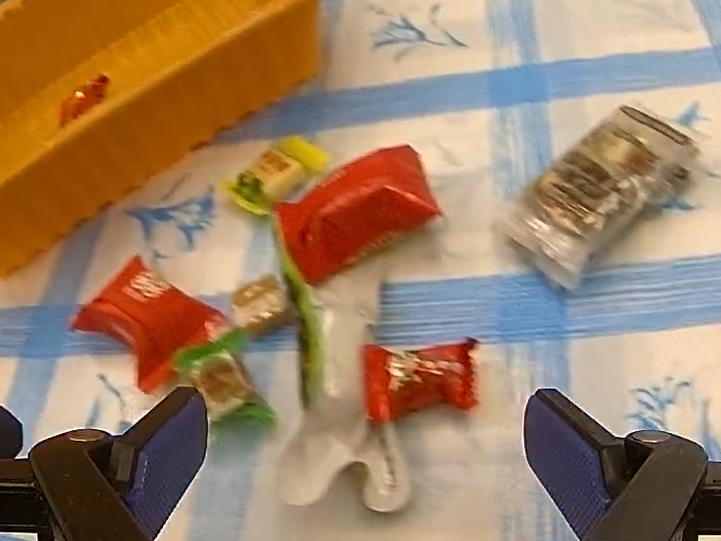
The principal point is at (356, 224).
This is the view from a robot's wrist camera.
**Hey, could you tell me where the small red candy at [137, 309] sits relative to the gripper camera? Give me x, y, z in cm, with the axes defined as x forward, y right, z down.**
27.9, -9.2, 3.2

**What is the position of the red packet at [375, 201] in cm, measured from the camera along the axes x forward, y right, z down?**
27.0, 0.4, -1.1

